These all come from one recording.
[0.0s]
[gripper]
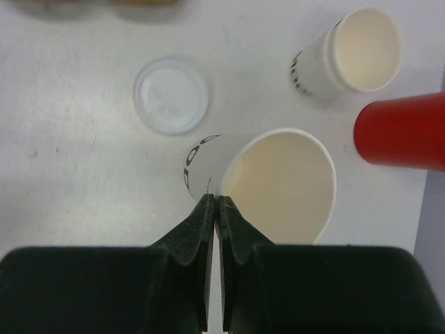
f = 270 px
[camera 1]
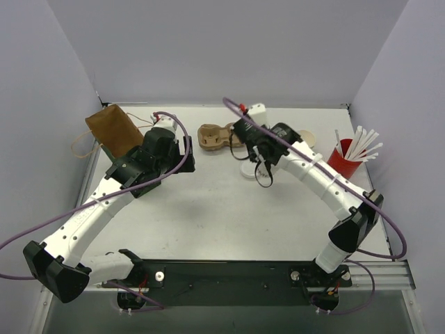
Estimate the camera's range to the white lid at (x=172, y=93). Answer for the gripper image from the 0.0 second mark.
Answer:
~0.354 m.
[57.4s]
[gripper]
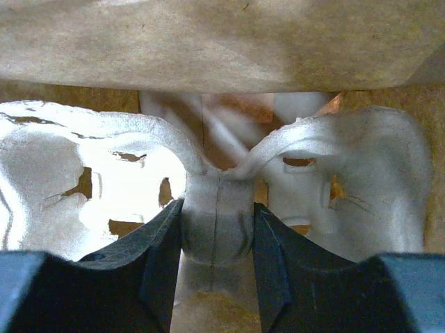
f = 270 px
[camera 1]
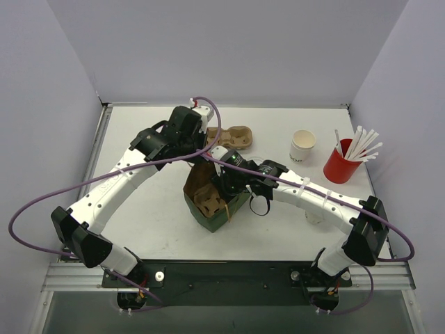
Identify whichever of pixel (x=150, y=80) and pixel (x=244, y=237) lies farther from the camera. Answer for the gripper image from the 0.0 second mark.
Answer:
Pixel (x=150, y=80).
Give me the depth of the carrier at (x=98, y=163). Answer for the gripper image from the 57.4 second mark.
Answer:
~0.159 m.
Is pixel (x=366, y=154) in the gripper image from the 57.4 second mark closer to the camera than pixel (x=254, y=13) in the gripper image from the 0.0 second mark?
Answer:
Yes.
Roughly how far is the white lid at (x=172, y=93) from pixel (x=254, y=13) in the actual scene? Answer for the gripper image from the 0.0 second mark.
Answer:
~0.165 m.
